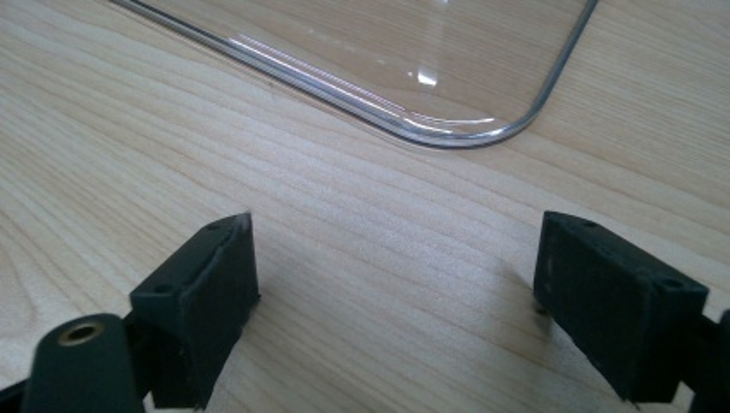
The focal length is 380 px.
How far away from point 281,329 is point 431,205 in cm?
5.7

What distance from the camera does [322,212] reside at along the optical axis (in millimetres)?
116

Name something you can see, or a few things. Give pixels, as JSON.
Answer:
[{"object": "clear lid", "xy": [448, 78]}]

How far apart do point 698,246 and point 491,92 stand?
83 mm

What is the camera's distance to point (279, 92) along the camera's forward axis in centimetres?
14.1

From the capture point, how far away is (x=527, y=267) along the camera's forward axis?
0.108 m

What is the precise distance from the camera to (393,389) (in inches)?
3.61

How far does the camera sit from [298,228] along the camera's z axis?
4.44 inches

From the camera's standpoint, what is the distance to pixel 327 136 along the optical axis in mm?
130

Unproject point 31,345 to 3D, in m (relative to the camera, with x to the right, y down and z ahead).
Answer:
(-0.085, 0.035, 0.095)

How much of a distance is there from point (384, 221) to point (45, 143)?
0.118 metres

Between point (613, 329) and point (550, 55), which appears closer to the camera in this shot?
point (613, 329)

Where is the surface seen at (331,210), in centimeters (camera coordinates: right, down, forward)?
(-1.0, 0.1, 11.6)

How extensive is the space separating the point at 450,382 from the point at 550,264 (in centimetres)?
3.9

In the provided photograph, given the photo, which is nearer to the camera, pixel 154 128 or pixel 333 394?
pixel 333 394

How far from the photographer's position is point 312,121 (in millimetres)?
134

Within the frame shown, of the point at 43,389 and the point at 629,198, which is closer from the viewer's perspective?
the point at 43,389

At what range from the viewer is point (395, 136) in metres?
0.131
